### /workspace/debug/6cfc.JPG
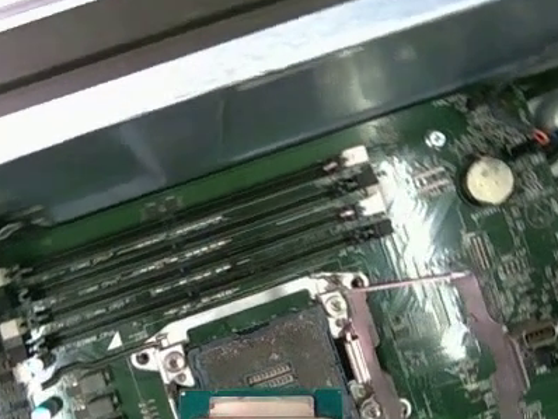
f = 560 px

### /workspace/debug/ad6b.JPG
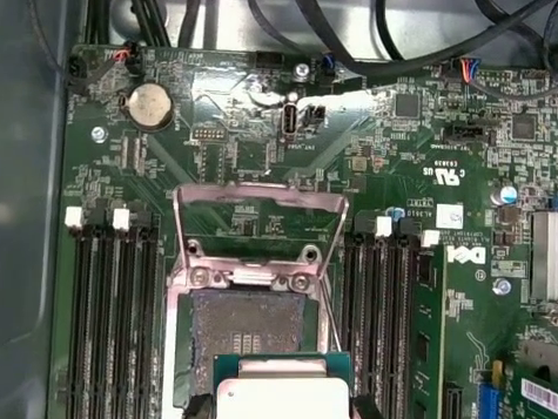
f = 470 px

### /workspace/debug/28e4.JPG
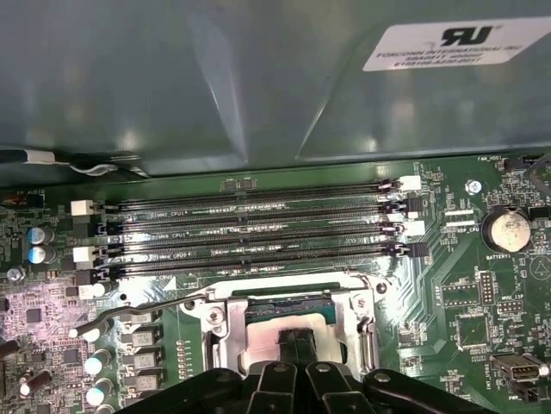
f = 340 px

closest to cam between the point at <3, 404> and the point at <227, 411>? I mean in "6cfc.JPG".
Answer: point at <227, 411>
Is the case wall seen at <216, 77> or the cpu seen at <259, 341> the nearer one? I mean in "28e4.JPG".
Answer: case wall
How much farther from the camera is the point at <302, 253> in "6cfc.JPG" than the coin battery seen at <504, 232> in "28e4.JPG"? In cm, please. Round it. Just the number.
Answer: 6
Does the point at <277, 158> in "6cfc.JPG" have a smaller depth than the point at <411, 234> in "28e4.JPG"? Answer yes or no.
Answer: no
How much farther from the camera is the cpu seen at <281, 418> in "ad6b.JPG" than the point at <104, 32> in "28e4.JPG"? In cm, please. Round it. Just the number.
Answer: 9
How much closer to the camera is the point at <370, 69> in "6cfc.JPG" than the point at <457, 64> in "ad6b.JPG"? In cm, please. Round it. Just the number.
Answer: 6
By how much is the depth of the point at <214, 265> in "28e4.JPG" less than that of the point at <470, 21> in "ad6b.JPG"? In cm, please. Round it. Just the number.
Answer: 8
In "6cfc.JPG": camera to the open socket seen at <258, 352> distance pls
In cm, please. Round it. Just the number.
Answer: 23
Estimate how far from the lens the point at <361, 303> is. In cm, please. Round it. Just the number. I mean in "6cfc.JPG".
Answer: 23
